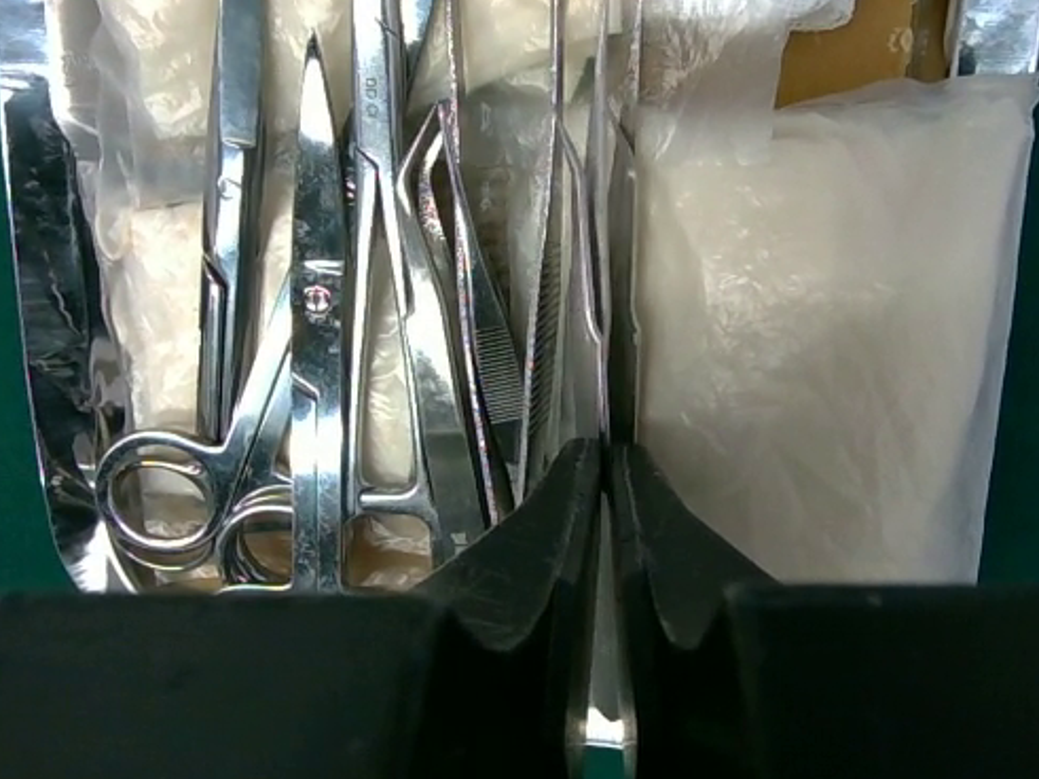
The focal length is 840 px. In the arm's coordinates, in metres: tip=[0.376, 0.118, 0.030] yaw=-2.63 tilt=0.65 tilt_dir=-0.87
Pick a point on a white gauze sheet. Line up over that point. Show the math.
White gauze sheet: at (826, 286)
Going straight down, the gripper lands at: (590, 447)
Error right in the picture ≈ 0.038 m
Error up in the picture ≈ 0.031 m
Picture right, in the arm's axes = (cos(yaw), sin(yaw)) = (cos(-2.63), sin(-2.63)) = (-0.872, -0.490)
Picture up, in the arm's axes = (-sin(yaw), cos(yaw)) = (0.490, -0.872)
Move = error right * picture right + error up * picture up = 0.038 * (-0.872, -0.490) + 0.031 * (0.490, -0.872) = (-0.018, -0.046) m
Target = tip + move = (0.376, 0.118) + (-0.018, -0.046) = (0.358, 0.072) m
Length of the move = sqrt((-0.018)^2 + (-0.046)^2) = 0.049 m
Already lined up (within 0.02 m)? 0.049 >= 0.02, so no
